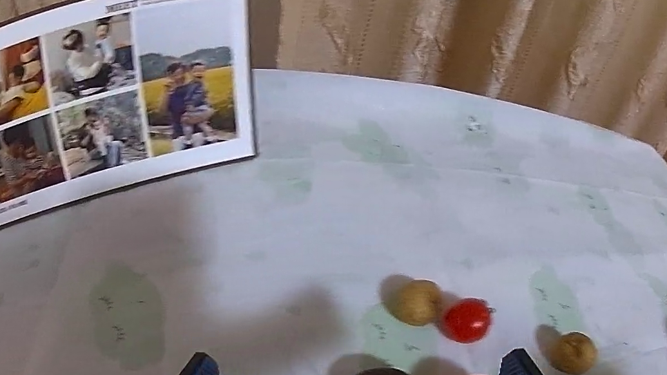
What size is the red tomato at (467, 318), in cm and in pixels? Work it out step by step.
True size ≈ 2.7 cm
Edge pixels: (456, 341), (477, 299)
Apparent size = sqrt((477 - 456)^2 + (341 - 299)^2) = 47 px
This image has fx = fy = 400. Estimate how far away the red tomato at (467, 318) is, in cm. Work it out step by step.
Depth = focal length * true size / apparent size = 400 * 2.7 / 47 = 23.0 cm
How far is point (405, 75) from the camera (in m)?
0.538
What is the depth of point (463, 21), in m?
0.567
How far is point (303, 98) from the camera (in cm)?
34.5
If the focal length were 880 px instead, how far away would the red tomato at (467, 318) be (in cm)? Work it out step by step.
Depth = focal length * true size / apparent size = 880 * 2.7 / 47 = 50.6 cm
